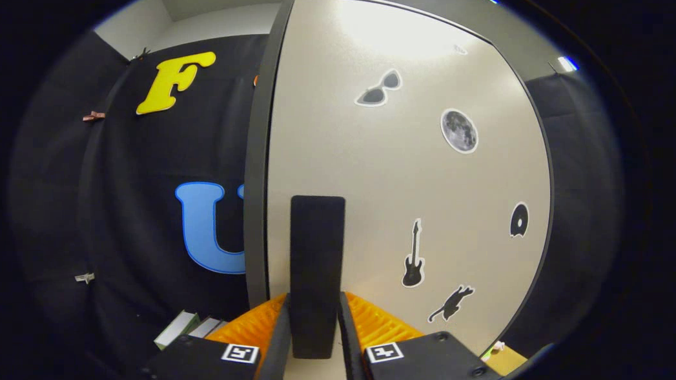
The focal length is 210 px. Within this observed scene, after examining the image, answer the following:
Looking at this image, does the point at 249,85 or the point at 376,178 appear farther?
the point at 249,85

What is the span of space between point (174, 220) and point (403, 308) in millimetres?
672

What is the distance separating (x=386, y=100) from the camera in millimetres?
142

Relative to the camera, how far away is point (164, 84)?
17.90 inches

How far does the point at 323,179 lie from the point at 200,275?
656mm

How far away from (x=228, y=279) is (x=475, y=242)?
66.6cm

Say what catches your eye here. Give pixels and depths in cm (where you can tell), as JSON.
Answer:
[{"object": "round grey moon sticker", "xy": [460, 131]}, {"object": "tall pale-grey cabinet door", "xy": [409, 175], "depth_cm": 14.2}, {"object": "black cat sticker", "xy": [451, 303]}, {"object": "black disc sticker", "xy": [520, 220]}, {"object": "black electric guitar sticker", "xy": [413, 255], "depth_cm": 14.0}]

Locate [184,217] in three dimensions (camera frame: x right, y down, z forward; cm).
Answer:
(-46.5, 9.1, 52.0)

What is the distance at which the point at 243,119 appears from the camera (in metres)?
0.552

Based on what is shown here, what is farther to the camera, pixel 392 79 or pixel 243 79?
pixel 243 79

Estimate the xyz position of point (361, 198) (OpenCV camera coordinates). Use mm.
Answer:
(15, 6, 136)

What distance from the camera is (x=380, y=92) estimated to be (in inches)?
5.57

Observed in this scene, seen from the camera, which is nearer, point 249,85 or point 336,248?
point 336,248

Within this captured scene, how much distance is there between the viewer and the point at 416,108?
14.5cm

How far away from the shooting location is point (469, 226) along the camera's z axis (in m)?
0.149

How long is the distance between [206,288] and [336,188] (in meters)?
0.671

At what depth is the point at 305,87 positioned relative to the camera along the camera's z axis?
0.442 feet

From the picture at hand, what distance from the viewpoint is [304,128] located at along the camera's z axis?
13.4 cm
